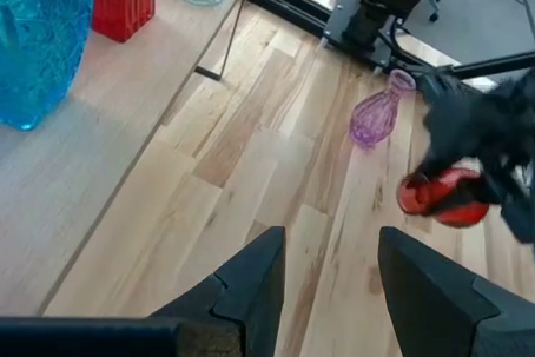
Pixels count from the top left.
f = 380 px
Question: A list sorted from nearest to farthest from the camera puts the pink vase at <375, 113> before the square teal bottle at <6, 8>. Is that order correct or wrong?
Answer: Wrong.

Question: Which direction, right or left, would the square teal bottle at <6, 8> need to go to end up on the other side of the pink vase as seen by the camera?
Answer: Right.

Question: If the true camera distance of the pink vase were mistakenly recorded as the distance of the square teal bottle at <6, 8>, would the recorded value for the square teal bottle at <6, 8> be too high or too low?
Answer: Too high.

Question: Imagine wiping the image blank with a sideways stroke beginning at the left border. Does the pink vase vanish ahead of the centre point?
Answer: No.

